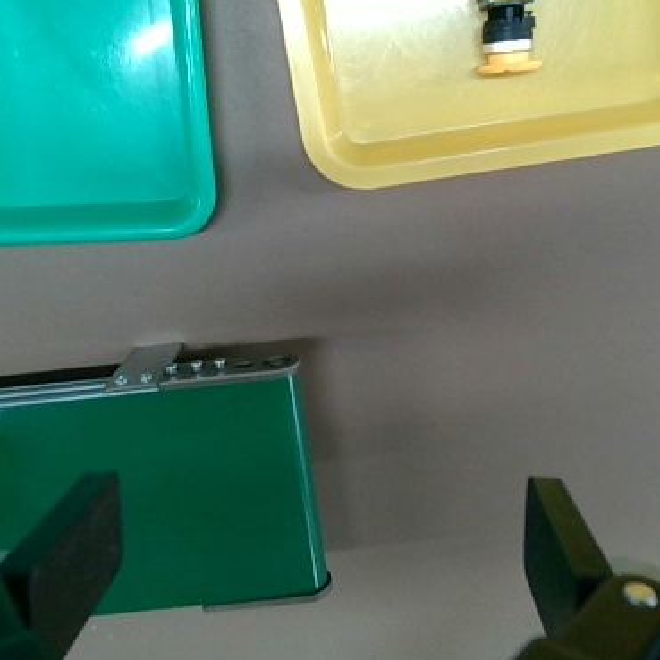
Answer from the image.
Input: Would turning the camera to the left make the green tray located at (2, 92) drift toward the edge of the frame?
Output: no
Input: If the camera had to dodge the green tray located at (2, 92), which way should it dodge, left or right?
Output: right
